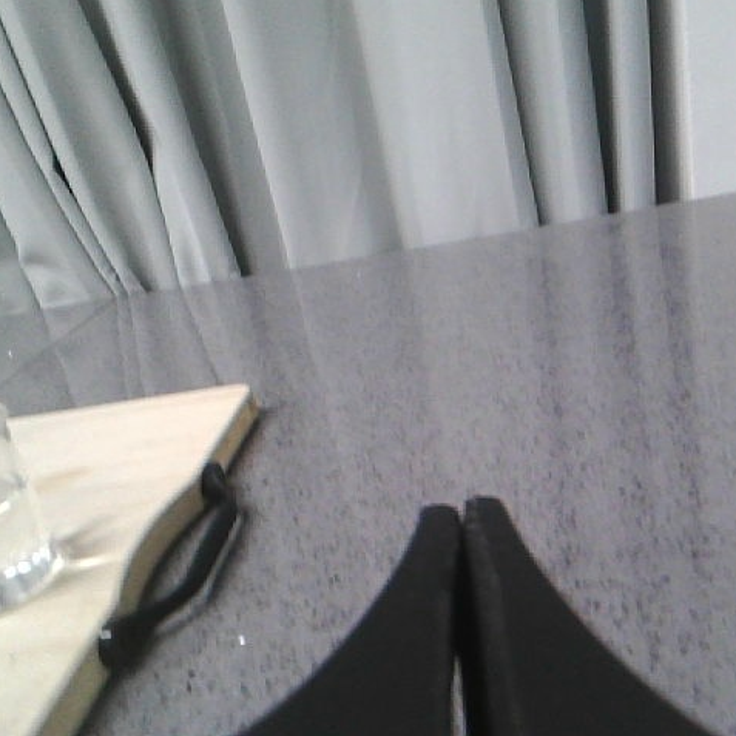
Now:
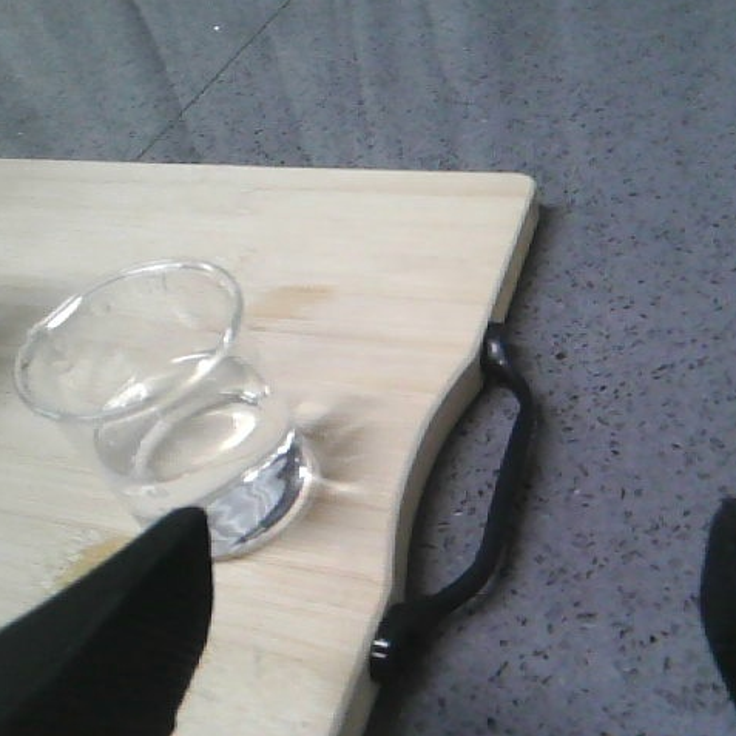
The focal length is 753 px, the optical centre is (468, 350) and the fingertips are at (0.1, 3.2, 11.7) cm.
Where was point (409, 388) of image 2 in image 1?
[142, 504]
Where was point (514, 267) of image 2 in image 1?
[234, 436]
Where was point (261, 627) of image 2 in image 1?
[16, 642]
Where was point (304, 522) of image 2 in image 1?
[54, 586]
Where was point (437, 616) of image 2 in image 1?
[153, 620]
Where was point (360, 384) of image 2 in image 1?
[105, 510]
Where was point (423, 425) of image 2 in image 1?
[151, 520]
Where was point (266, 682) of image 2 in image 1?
[18, 666]
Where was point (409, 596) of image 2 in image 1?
[134, 614]
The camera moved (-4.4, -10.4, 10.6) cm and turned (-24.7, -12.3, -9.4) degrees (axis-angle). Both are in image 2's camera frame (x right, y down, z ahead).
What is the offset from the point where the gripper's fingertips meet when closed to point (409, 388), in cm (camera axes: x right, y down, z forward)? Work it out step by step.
Same point in image 1: (142, 504)
Lens distortion: small
Without the rotation = (142, 504) rotated by (24.7, 12.3, 9.4) degrees = (324, 135)
Shift in y = 135 - 388 = -253 px
Pixels from centre = 135 - 350 = -215 px
Depth = (focal length · move down - pixels from centre · move ahead) / shift = (753 · (-10.4) - (-215) · 10.6) / (-253) = (-7831.2 - (-2279)) / (-253) = -5552.2 / (-253) = 21.9 cm
Right of the camera = (x - centre x) · depth / focal length = (409 - 468) · 21.9 / 753 = -1.7 cm
Down from the camera = (y - centre y) · depth / focal length = (388 - 350) · 21.9 / 753 = 1.1 cm
Offset = (right, down, depth) - fingertips = (-1.7, 1.1, 21.9) - (0.1, 3.2, 11.7) = (-1.8, -2.1, 10.2) cm
Would the fingertips close on that exact spot? no
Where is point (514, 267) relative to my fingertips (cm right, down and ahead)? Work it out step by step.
Same point in image 1: (234, 436)
Lens distortion: small
Without the rotation = (234, 436) rotated by (24.7, 12.3, 9.4) degrees = (413, 79)
Shift in y = 79 - 267 = -188 px
Pixels from centre = 79 - 350 = -271 px
Depth = (focal length · move down - pixels from centre · move ahead) / shift = (753 · (-10.4) - (-271) · 10.6) / (-188) = (-7831.2 - (-2872.6)) / (-188) = -4958.6 / (-188) = 26.4 cm
Right of the camera = (x - centre x) · depth / focal length = (514 - 468) · 26.4 / 753 = 1.6 cm
Down from the camera = (y - centre y) · depth / focal length = (267 - 350) · 26.4 / 753 = -2.9 cm
Offset = (right, down, depth) - fingertips = (1.6, -2.9, 26.4) - (0.1, 3.2, 11.7) = (1.5, -6.1, 14.7) cm
Would the fingertips close on that exact spot? no
